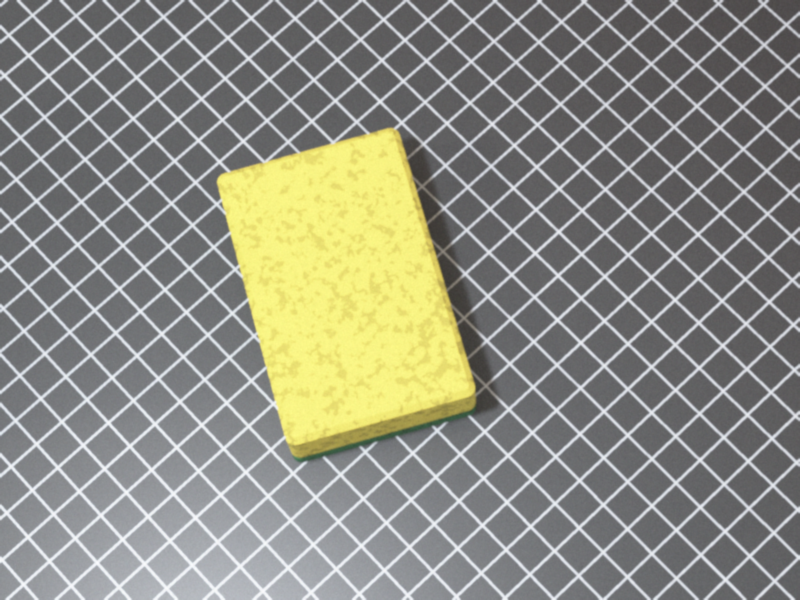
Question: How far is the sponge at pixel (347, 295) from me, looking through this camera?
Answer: 66.6 centimetres

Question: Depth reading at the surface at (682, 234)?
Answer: 69.6 centimetres

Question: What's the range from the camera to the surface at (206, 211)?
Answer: 70.7 centimetres

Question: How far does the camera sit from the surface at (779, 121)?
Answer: 70.7 centimetres

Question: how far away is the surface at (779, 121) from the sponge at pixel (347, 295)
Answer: 16.4 centimetres

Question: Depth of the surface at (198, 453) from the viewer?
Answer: 68.1 centimetres

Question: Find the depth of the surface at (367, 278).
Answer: 66.8 centimetres

